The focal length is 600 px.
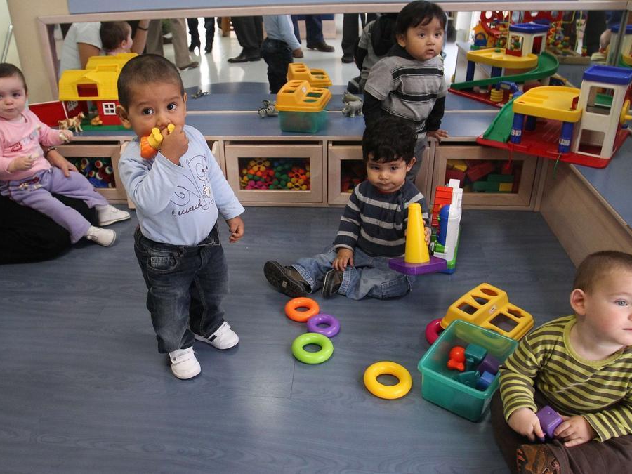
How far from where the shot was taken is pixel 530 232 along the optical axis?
225 cm

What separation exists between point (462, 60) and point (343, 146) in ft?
3.90

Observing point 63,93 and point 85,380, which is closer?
point 85,380

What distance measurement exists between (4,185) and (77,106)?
557 mm

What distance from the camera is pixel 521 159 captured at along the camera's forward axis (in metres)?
2.31

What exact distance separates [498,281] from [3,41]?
179 inches

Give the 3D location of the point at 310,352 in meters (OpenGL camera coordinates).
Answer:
(-0.02, -0.32, -1.64)

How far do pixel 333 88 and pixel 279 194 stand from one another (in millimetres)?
862

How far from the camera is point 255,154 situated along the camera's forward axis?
2.36 m

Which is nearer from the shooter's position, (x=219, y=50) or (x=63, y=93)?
(x=63, y=93)

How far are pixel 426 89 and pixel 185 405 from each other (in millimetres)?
1363

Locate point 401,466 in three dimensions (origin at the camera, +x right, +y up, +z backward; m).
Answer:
(0.18, -0.50, -1.30)

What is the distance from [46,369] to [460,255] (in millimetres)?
1370

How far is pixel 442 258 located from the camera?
6.20 feet

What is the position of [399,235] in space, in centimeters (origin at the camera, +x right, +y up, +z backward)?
(26, 0, -192)

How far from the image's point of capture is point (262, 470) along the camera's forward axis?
129cm

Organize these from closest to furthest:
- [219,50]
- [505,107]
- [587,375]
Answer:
[587,375] < [505,107] < [219,50]

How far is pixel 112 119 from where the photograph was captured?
2.41 m

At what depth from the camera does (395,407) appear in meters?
1.46

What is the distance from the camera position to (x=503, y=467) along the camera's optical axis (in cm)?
130

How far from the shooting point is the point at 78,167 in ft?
8.17

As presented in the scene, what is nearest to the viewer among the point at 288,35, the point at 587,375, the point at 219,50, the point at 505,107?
the point at 587,375

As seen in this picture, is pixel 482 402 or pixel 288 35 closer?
pixel 482 402
